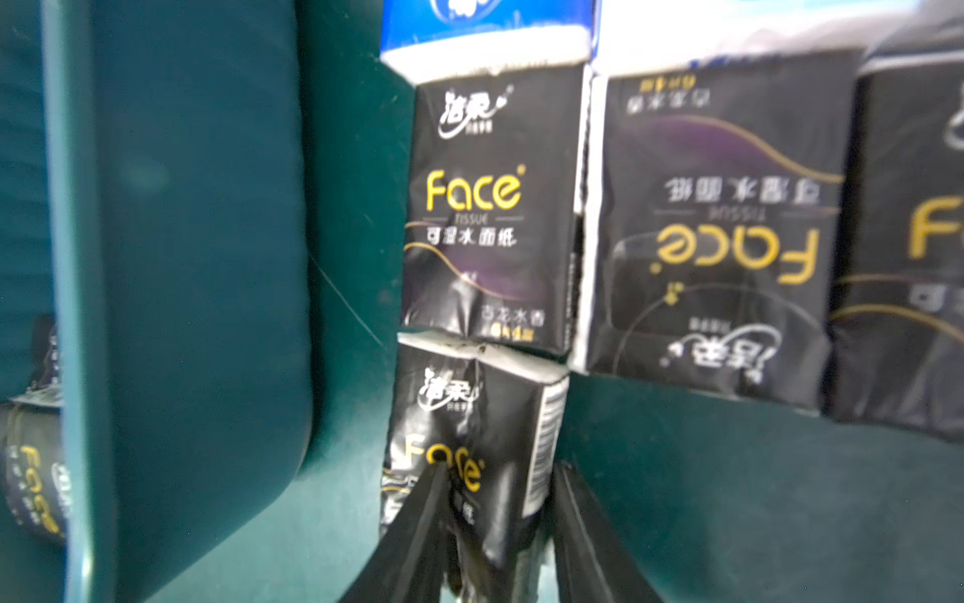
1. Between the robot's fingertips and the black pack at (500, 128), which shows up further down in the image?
In the image, the robot's fingertips appear further down.
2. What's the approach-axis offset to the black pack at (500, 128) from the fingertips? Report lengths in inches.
1.1 in ahead.
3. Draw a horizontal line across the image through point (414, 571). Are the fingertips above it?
Yes.
